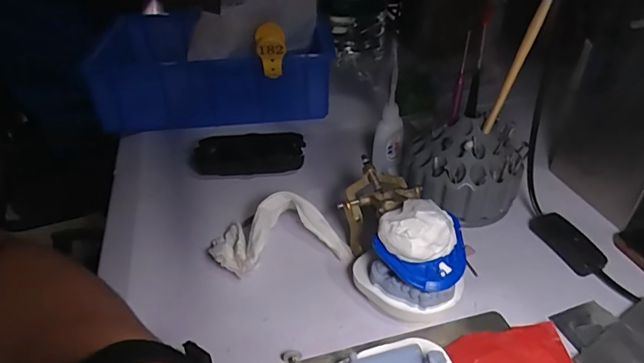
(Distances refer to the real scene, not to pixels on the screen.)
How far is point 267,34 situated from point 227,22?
4.7 cm

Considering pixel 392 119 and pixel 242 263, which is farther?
pixel 392 119

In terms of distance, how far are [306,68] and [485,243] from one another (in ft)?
0.935

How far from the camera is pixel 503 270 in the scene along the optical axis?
381 mm

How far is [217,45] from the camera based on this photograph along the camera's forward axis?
50.3 centimetres

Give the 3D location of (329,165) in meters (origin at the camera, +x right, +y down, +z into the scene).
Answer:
(0.008, -0.017, 0.481)

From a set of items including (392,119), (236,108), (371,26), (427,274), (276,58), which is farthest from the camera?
(371,26)

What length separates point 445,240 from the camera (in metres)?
0.295

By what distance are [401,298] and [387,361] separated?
0.044 meters

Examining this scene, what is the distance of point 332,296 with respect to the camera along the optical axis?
0.341 meters

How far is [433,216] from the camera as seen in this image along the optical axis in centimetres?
29.0

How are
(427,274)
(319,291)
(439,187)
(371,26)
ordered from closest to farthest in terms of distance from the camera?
(427,274)
(319,291)
(439,187)
(371,26)

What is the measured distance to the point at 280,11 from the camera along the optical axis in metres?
0.537

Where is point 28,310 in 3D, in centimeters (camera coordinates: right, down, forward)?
(-16.4, 7.2, 25.1)

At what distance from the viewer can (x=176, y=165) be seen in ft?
1.592

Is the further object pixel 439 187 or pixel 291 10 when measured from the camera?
pixel 291 10

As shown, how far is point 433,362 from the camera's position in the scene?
0.869 feet

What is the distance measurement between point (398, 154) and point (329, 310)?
207 mm

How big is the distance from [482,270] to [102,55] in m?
0.474

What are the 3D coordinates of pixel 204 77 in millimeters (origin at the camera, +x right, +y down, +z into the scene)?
(-141, -124, 536)

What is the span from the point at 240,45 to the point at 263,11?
0.165 ft

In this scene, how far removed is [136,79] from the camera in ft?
1.747

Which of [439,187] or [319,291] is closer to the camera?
[319,291]
